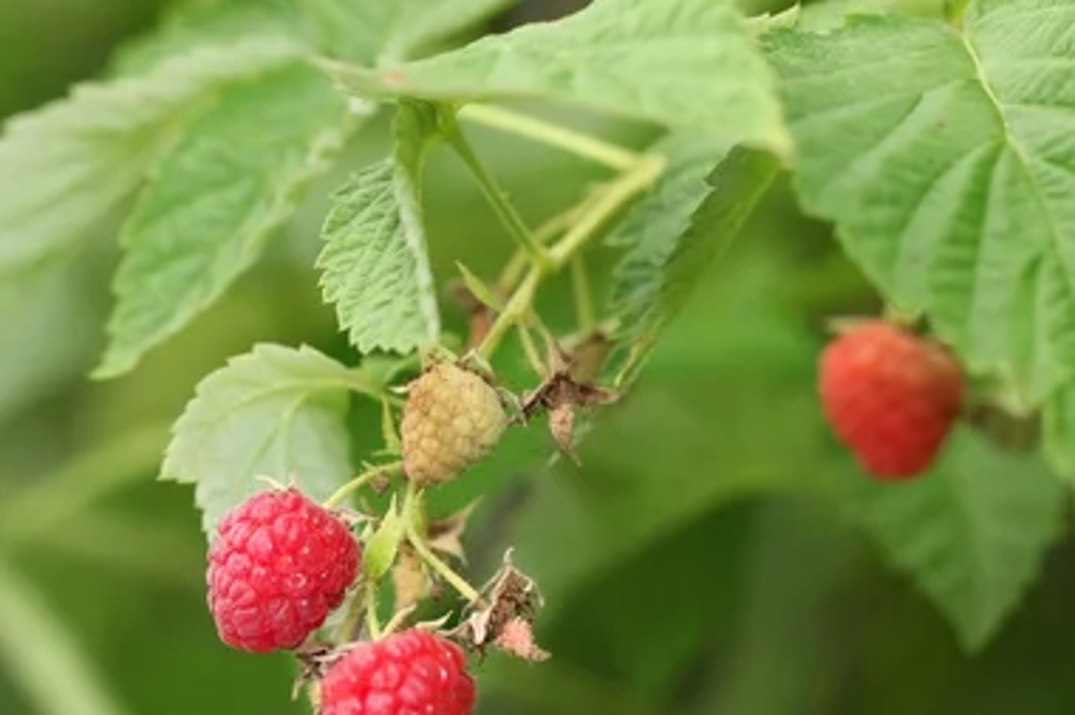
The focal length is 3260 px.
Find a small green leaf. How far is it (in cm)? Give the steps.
Position in the image: (626, 55)
Edges: (343, 77), (751, 43)
Span in the image = √((751 - 343)² + (77 - 43)²) = 409 px
Physical span ≈ 4.5 cm
Depth = focal length · physical span / span in the image = 3260 · 4.5 / 409 = 35.9 cm
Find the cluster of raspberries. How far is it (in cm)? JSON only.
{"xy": [315, 575], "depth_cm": 38.2}
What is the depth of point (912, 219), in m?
0.371
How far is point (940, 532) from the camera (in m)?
0.505
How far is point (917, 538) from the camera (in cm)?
50.6
